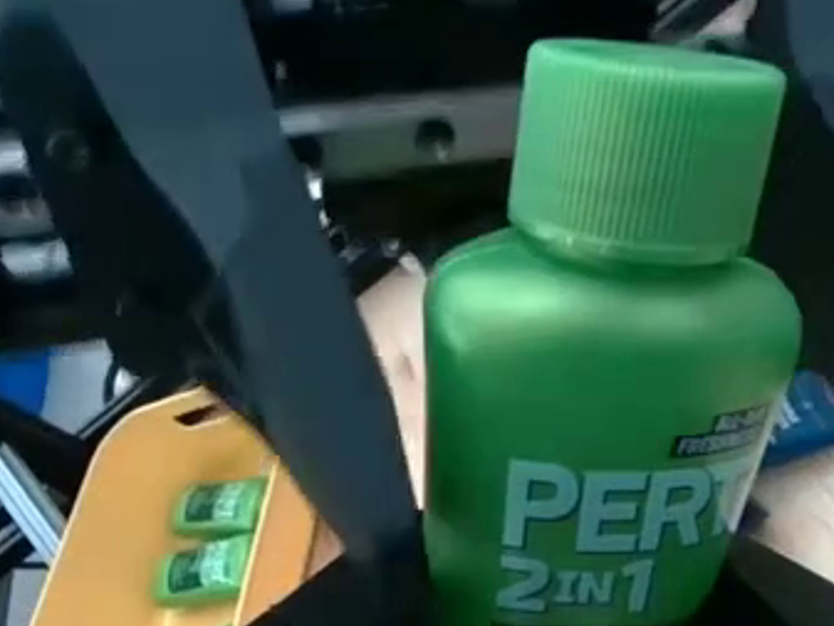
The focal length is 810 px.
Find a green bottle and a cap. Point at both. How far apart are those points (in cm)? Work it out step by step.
Green bottle: pixel (612, 330), depth ≈ 6.8 cm
Cap: pixel (644, 134), depth ≈ 6.5 cm
Difference in the image plane ≈ 1.6 cm
Depth difference = 6.8 − 6.5 = 0.3 cm
Total distance = √(difference in the image plane² + depth difference²) = √(1.6² + 0.3²) = 1.6 cm
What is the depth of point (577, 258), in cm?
7.1
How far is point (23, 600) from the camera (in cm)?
226.4
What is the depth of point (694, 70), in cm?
6.5
